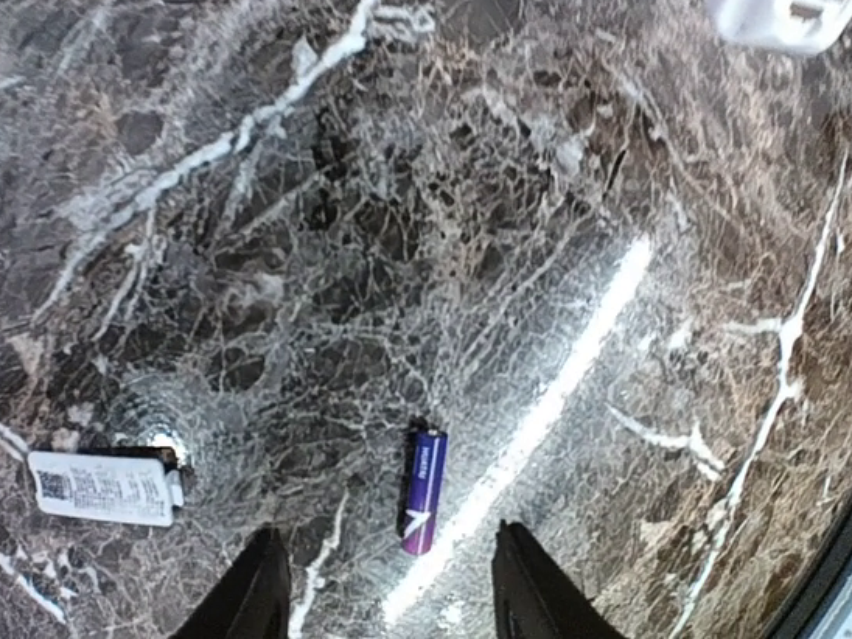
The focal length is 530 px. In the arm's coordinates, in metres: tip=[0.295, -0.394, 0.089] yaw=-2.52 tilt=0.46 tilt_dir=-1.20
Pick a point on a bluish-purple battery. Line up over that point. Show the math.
Bluish-purple battery: pixel (429, 443)
Going straight down, the gripper lands at: (363, 441)
Offset right in the image: about 0.019 m
Offset up in the image: about 0.001 m
Image right, in the arm's axes = (cos(yaw), sin(yaw)) = (cos(-2.52), sin(-2.52)) = (-0.813, -0.582)
Image up, in the arm's axes = (-sin(yaw), cos(yaw)) = (0.582, -0.813)
Move = offset right * image right + offset up * image up = 0.019 * (-0.813, -0.582) + 0.001 * (0.582, -0.813) = (-0.015, -0.012) m
Goal = tip + move = (0.295, -0.394) + (-0.015, -0.012) = (0.280, -0.406) m
Distance to move = sqrt((-0.015)^2 + (-0.012)^2) = 0.019 m
Lined up to begin with (within 0.02 m)? 0.019 < 0.02, so yes
